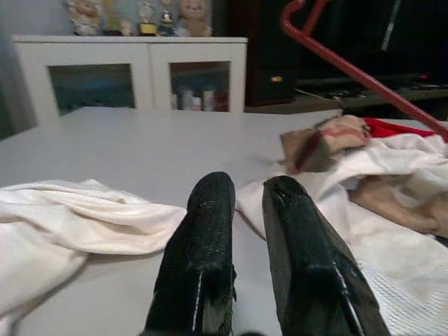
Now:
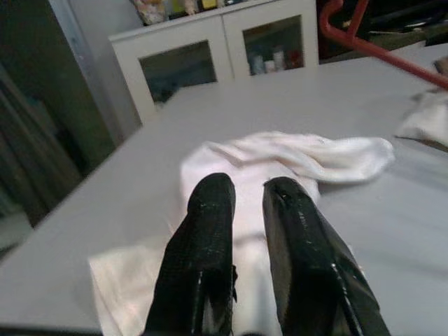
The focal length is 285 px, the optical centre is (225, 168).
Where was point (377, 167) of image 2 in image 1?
hidden
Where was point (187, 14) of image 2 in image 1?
[121, 34]
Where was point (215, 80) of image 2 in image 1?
[133, 107]
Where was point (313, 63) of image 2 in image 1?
[238, 109]
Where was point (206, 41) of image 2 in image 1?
[127, 65]
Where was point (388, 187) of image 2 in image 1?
hidden
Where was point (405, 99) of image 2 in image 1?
[266, 163]
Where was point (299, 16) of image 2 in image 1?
[229, 62]
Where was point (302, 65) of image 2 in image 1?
[227, 109]
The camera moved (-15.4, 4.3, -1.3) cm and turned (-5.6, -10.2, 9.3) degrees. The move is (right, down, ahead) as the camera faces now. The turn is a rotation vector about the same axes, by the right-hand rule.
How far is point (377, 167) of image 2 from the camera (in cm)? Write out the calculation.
In image 1: hidden, so can't triangulate
Depth by eye ≈ 31.5 cm
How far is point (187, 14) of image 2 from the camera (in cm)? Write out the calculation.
In image 1: (121, 34)
Lens distortion: small
With the camera's turn undone = (121, 34) rotated by (5.6, 10.2, -9.3) degrees = (150, 22)
Parallax in x = 150 − 187 = -37 px
Pixels from centre = 150 − 225 = -75 px
Depth = (focal length × move right − pixels from centre × move ahead) / parallax = (285 × (-15.4) − (-75) × (-1.3)) / (-37) = (-4389 − 97.5) / (-37) = -4486.5 / (-37) = 121.3 cm
